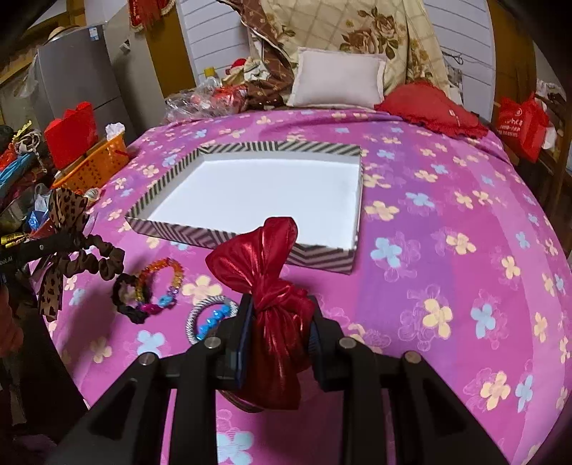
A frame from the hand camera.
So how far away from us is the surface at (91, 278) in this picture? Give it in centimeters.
It's 25.7 cm away.

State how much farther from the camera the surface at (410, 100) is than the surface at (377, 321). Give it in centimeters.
33.3 cm farther.

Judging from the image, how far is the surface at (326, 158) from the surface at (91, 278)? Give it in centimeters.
About 44.1 cm, straight-line.

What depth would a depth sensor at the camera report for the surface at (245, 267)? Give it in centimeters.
Close to 12.2 cm.

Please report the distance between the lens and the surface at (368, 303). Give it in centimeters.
Depth: 17.8 cm.

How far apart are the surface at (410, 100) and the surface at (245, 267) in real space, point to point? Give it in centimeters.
Just about 76.4 cm.

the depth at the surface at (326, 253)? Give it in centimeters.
Close to 18.7 cm.

